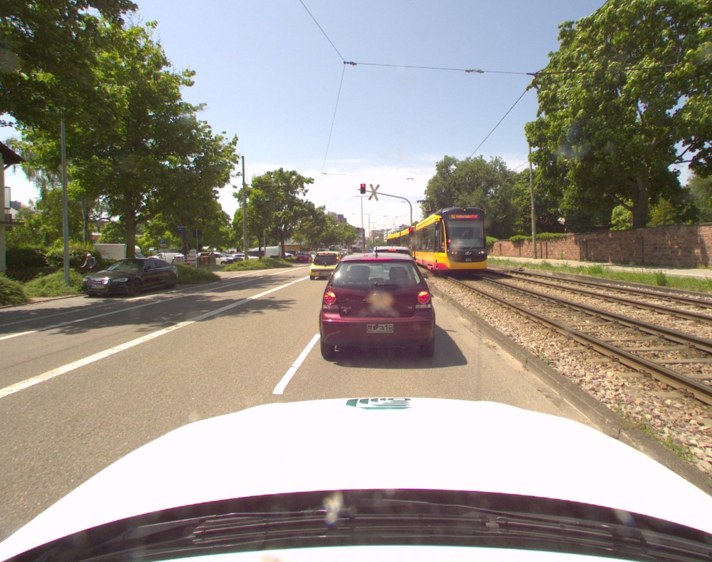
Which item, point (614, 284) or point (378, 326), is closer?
point (378, 326)

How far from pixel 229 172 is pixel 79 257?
9109 millimetres

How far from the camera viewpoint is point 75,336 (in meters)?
7.85

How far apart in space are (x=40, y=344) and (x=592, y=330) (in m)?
9.80

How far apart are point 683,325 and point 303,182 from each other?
4789cm

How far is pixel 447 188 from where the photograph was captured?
227ft

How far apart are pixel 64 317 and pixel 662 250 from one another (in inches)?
996

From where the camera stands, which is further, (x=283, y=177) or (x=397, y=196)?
(x=283, y=177)

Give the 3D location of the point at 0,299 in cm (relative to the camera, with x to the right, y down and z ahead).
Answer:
(-1125, 53, 1328)

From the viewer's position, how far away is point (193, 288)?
18858mm

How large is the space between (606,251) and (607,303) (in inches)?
711

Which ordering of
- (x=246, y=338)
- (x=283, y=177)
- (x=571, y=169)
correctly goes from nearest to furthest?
(x=246, y=338) < (x=571, y=169) < (x=283, y=177)

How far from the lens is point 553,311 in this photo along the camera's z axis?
9439 millimetres

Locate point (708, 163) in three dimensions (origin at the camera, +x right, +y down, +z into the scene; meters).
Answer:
(21.40, -7.01, 22.68)

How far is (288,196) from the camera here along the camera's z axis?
51.0 meters

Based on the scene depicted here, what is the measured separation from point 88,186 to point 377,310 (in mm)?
19069

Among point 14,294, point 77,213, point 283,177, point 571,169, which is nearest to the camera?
point 14,294

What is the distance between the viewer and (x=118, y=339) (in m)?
7.23

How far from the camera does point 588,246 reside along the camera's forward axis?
27191 millimetres

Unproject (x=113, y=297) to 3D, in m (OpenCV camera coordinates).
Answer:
(-9.35, 0.55, 16.03)

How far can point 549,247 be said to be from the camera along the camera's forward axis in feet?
111

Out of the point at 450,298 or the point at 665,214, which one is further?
the point at 665,214

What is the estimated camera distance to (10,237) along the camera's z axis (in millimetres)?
25668
